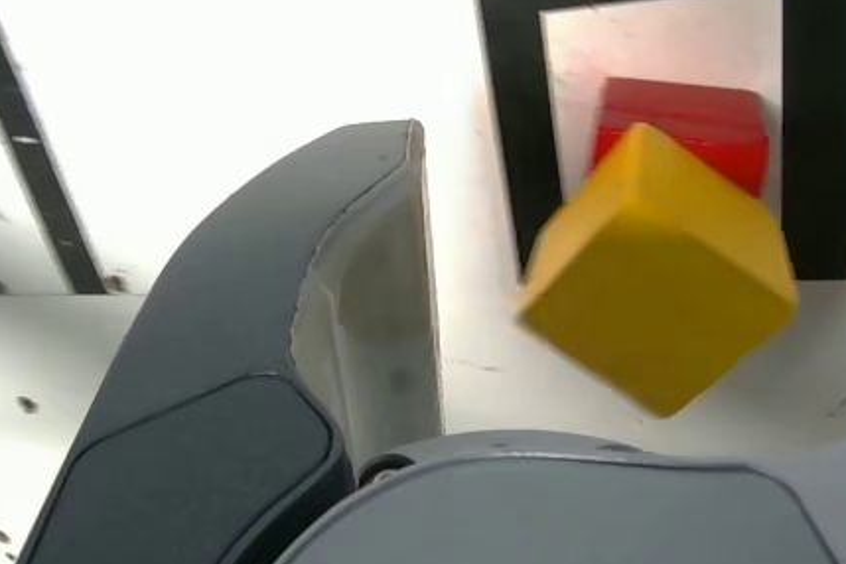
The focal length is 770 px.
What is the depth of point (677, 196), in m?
0.156
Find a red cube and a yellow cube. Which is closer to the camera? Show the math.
Red cube: pixel (683, 123), depth ≈ 18.8 cm
Yellow cube: pixel (659, 271), depth ≈ 15.1 cm
Compare the depths: 15.1 < 18.8
Closer: yellow cube
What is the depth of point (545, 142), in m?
0.232
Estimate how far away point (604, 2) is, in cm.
20.9
